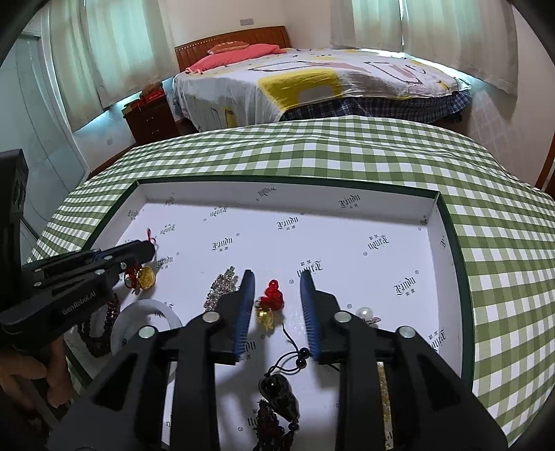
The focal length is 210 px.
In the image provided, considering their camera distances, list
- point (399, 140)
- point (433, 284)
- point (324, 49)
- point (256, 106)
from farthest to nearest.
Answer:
1. point (324, 49)
2. point (256, 106)
3. point (399, 140)
4. point (433, 284)

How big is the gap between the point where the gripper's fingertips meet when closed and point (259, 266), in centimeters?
3.6

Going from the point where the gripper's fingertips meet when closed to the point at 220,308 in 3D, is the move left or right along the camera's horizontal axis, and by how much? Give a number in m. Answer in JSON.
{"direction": "left", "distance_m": 0.026}

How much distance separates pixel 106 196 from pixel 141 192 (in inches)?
5.94

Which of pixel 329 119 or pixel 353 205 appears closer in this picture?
pixel 353 205

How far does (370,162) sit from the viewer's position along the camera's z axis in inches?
8.93

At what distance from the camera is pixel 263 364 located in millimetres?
111

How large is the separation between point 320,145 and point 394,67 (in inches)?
34.11

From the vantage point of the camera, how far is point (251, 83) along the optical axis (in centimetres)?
40.8

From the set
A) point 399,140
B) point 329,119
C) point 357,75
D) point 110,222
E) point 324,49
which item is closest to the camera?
point 110,222

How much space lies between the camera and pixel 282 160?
0.25m

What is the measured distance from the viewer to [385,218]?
0.17 metres

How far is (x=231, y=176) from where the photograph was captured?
19.0 centimetres

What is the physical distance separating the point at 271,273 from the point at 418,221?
0.442 feet

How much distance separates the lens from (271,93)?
403mm

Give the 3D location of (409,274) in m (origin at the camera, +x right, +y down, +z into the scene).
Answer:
(0.097, 0.038, 0.134)

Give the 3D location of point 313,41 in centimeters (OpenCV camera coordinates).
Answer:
(39.5, -199.5, 167.9)

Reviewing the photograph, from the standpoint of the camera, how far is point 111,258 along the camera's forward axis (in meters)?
0.12

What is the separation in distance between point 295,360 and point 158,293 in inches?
4.85

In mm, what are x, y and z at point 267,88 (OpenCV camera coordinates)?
(-22, -292, 396)

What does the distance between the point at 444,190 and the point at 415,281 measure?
131 millimetres

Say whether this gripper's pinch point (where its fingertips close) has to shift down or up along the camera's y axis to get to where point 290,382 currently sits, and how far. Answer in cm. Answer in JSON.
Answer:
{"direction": "down", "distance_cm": 5.7}

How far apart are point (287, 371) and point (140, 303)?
12.4 cm

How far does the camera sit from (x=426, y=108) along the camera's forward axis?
66.7 centimetres

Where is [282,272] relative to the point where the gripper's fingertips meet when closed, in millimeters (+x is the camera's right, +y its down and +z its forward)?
(3, -1, 26)

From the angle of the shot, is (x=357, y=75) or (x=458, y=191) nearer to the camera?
(x=458, y=191)

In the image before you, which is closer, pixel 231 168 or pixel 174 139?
pixel 231 168
